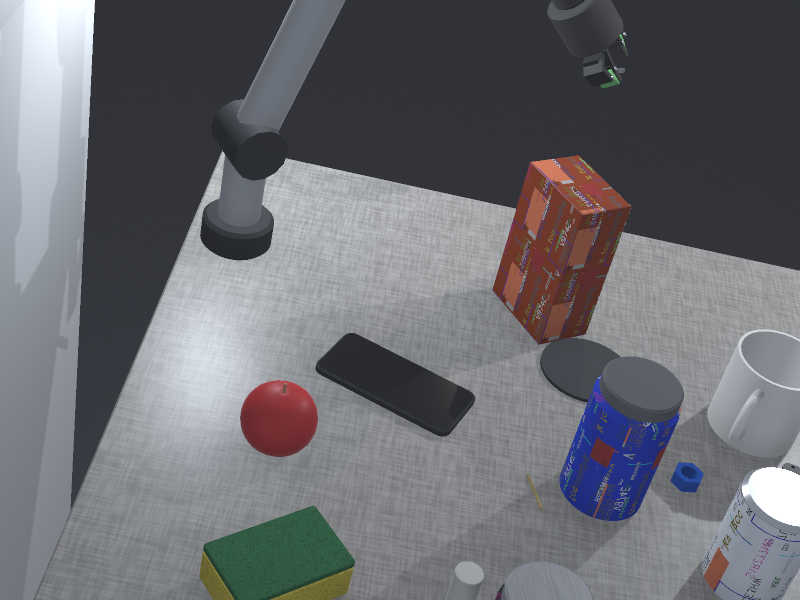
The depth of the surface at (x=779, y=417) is 124 cm.
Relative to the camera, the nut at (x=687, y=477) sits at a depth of 123 cm.
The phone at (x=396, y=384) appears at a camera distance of 124 cm.
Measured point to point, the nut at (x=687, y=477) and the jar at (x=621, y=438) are 17 cm apart.
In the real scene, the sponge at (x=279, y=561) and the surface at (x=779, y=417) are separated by 53 cm, point to point.
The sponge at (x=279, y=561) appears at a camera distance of 100 cm.
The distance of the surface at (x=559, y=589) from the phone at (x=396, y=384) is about 33 cm.
